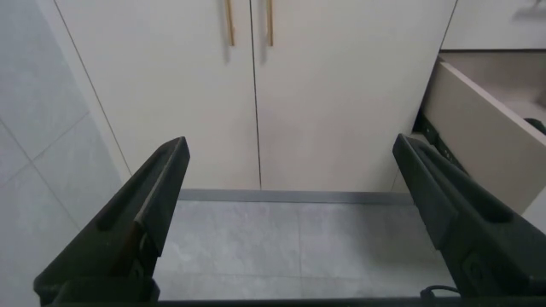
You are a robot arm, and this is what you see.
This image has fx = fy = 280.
Give me the depth of the cabinet doors at pixel x=260, y=86. Report lengths in millimeters.

674

From the camera's point of view, how much farther is the point at x=374, y=211 than the point at x=201, y=272? Report lengths in millimeters.

161

which one closer to camera, the point at x=231, y=55 or the point at x=360, y=161?

point at x=231, y=55

Report the depth value at the point at x=467, y=123. Report lengths in millimeters.

542

Tell me if the point at x=442, y=103 is beyond 300 millimetres from the camera. Return a boolean.

True

How far into the scene is the point at x=423, y=89, counting from the camera? Report lengths in millimeters.

659

Please compute the straight-line distance between the point at x=442, y=103 and the cabinet doors at pixel x=260, y=86. Report lengths in millimeters.

419

how far is it the point at x=423, y=89 to the point at x=231, y=55
Report lengths in millimeters.

457

